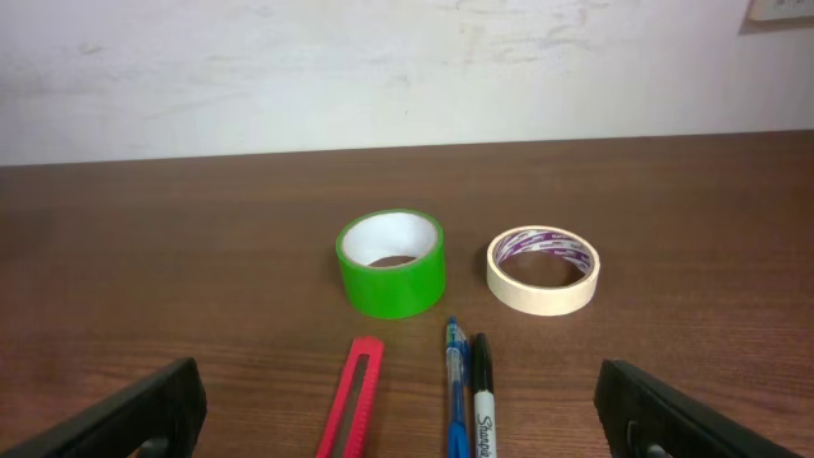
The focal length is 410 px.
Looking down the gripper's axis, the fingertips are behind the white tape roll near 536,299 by 196 mm.
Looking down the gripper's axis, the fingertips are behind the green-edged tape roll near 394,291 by 201 mm.
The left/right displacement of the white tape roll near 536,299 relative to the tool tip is 101 mm right.
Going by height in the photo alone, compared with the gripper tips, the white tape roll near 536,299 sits higher.
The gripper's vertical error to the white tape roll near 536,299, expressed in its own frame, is 112 mm down.
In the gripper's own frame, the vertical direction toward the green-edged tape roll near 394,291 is down.
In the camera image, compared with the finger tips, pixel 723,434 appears lower.
